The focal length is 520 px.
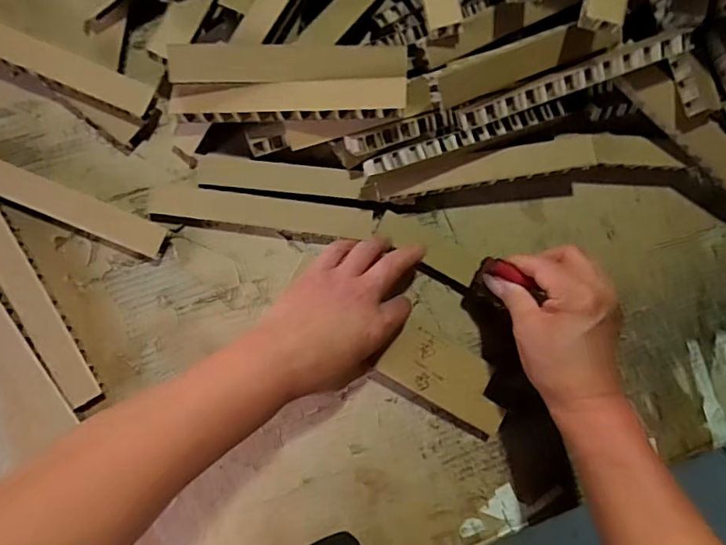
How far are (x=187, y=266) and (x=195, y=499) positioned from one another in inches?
8.09

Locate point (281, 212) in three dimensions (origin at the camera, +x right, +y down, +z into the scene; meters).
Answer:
(-0.077, -0.055, 0.478)

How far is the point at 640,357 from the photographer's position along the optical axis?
20.36 inches

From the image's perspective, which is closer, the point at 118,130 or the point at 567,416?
the point at 567,416

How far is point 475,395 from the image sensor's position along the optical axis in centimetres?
46.9

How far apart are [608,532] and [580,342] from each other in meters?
0.12

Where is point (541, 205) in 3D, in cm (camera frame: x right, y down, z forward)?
(17.8, -6.6, 52.4)

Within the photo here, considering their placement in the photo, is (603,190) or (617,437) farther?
(603,190)

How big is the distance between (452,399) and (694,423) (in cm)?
25.0

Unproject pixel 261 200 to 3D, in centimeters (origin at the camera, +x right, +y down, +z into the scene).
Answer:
(-9.5, -6.7, 47.7)

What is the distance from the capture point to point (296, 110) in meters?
0.43

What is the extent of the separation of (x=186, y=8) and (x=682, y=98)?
447mm

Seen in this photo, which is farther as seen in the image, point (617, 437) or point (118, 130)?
point (118, 130)

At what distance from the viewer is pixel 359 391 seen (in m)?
0.47

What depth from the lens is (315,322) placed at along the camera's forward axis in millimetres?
371

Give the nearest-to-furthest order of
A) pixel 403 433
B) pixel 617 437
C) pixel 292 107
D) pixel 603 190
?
pixel 617 437 < pixel 292 107 < pixel 403 433 < pixel 603 190

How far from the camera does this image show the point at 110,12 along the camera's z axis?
476 millimetres

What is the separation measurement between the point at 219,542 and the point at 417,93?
0.42 m

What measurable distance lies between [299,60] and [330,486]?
1.247 ft

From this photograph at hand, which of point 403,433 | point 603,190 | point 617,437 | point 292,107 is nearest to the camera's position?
point 617,437

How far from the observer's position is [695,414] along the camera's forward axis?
51.8 cm

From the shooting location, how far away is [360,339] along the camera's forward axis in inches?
14.89

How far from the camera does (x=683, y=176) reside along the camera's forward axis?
535 millimetres
